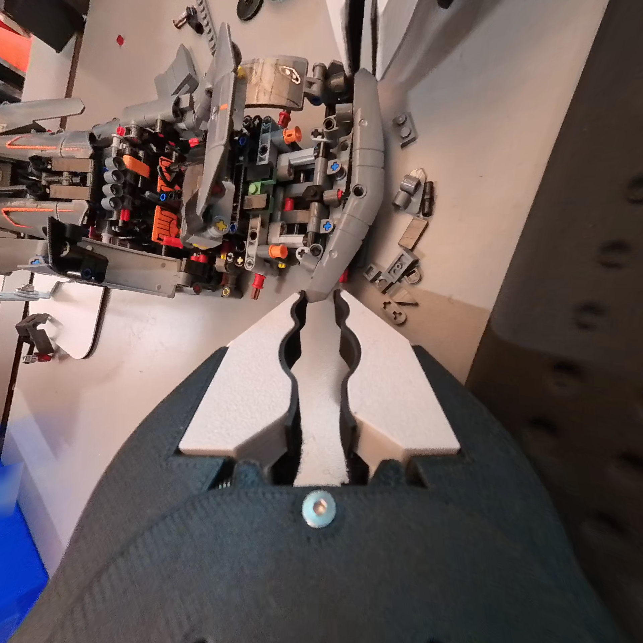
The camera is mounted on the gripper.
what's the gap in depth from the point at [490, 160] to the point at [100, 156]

47 mm

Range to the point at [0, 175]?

167 mm

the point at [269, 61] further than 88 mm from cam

yes

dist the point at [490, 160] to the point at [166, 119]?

186 mm

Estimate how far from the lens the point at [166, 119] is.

166 mm

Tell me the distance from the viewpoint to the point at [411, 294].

140 mm

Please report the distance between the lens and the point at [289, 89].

132 mm

